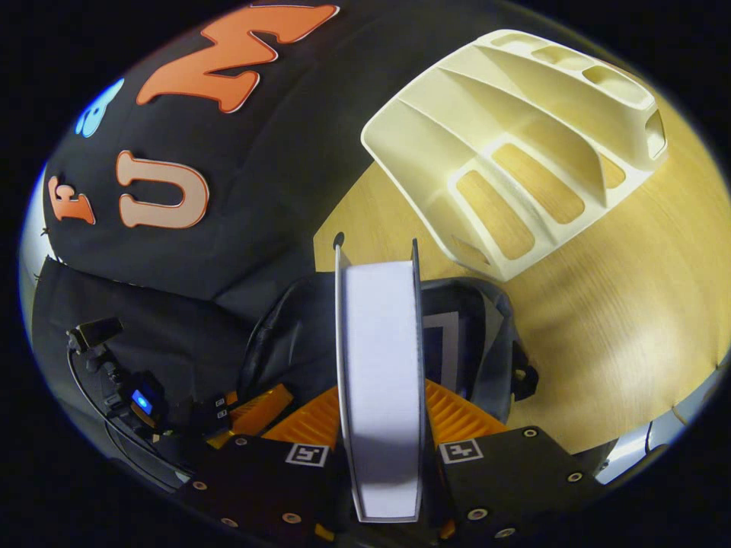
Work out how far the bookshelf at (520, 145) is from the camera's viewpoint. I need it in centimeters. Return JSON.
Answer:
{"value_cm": 26.9}
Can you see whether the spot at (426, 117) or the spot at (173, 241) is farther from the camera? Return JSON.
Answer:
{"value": "spot at (173, 241)"}
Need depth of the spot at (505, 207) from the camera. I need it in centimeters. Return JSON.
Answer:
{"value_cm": 29.1}
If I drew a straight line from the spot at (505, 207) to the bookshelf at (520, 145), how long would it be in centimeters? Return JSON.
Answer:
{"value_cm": 12.9}
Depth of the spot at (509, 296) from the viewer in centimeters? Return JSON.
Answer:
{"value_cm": 26.4}
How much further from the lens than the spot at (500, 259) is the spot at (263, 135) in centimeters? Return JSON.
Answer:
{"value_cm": 13.3}
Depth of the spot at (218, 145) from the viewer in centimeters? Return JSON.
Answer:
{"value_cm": 39.2}
